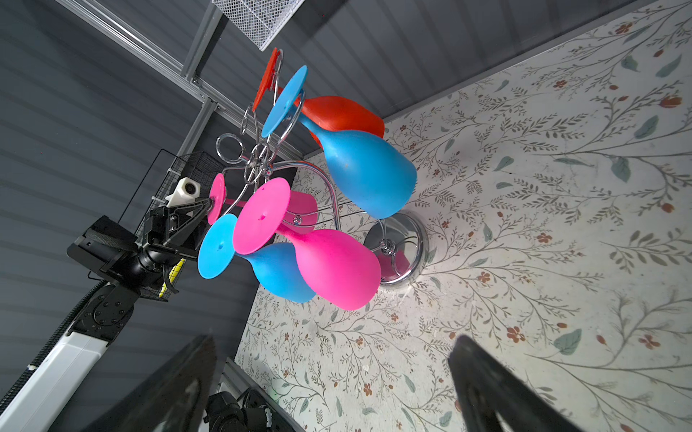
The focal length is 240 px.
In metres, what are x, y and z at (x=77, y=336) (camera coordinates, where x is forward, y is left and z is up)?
(0.348, 0.371, -0.167)

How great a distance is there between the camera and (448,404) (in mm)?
332

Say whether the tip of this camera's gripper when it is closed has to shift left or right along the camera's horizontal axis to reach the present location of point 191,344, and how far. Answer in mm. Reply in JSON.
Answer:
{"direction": "left", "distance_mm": 52}

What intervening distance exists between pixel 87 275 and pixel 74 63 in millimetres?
513

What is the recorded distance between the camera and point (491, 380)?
0.072 meters

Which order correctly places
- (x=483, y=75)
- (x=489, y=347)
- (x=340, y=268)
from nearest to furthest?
(x=340, y=268) → (x=489, y=347) → (x=483, y=75)

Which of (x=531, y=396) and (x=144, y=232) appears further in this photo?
(x=144, y=232)

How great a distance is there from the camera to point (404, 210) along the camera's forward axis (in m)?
0.518

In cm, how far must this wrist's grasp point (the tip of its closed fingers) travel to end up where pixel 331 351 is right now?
47.4

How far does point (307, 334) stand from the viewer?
0.580 meters

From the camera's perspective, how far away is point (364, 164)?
0.261 metres

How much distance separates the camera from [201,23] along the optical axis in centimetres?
58.4

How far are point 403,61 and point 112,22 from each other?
0.790 meters

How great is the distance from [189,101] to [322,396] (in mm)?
879

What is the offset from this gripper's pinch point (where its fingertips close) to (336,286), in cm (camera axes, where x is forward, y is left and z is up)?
(17.5, 0.0, -2.7)

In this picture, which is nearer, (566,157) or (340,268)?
(340,268)

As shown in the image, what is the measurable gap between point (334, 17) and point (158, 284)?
604mm

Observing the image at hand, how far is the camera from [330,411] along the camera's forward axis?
0.456 m

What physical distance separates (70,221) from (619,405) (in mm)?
1010

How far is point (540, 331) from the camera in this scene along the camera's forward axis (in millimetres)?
295

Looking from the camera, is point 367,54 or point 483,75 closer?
point 483,75

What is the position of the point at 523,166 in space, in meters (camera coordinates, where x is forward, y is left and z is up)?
(0.381, -0.297, 0.068)

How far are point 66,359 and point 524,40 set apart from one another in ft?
2.971

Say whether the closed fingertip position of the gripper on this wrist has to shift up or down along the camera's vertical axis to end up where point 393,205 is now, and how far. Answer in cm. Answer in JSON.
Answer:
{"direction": "up", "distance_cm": 5.8}

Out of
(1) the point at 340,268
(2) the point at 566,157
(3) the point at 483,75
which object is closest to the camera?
(1) the point at 340,268

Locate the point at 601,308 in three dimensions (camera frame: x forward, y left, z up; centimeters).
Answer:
(26.7, -29.4, -10.0)

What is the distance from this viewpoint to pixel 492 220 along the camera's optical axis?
1.260 feet
